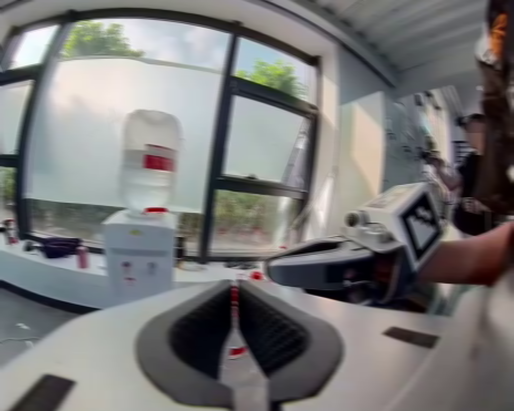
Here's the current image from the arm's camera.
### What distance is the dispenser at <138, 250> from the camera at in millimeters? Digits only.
571

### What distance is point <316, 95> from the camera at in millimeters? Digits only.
1489

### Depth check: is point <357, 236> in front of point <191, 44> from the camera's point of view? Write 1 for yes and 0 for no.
1

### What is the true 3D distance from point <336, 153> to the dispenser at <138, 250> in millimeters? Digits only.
1518

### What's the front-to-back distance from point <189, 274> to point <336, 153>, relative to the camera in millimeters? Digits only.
258

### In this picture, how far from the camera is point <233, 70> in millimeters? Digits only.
1138

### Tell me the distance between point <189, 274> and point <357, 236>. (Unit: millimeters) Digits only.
1159

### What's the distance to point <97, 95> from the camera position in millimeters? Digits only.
808

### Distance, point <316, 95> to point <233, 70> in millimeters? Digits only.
869

